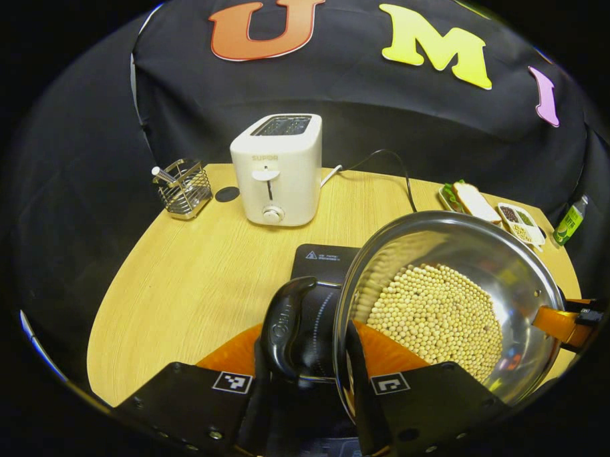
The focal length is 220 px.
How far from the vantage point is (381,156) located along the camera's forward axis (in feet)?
1.73

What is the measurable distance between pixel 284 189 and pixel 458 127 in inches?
21.20

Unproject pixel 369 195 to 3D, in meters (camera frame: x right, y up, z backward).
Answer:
(0.140, 0.081, -0.442)

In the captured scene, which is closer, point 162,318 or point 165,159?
point 162,318

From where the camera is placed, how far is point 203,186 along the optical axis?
395 mm

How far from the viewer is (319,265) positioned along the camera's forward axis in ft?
0.83

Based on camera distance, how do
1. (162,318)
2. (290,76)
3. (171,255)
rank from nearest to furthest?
(162,318), (171,255), (290,76)

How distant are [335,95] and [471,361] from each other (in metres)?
0.63

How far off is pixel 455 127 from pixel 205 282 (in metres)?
0.71

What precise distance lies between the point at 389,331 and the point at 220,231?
315 mm

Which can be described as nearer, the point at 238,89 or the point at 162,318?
the point at 162,318

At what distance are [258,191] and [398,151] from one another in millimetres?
426

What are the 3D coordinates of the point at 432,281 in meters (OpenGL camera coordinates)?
(0.148, -0.070, -0.210)

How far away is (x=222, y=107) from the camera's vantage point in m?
0.46

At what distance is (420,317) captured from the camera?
0.584 ft

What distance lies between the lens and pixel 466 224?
183 mm

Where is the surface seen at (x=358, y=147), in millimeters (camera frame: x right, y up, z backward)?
(140, 250, -523)

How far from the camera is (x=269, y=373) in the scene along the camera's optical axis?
80 millimetres

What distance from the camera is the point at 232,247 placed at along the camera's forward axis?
1.088 feet

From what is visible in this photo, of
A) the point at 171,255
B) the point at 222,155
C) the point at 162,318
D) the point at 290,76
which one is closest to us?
the point at 162,318

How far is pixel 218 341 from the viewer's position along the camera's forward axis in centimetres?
21.6

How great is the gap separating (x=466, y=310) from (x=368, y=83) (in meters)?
0.56

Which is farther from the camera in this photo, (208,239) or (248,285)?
(208,239)
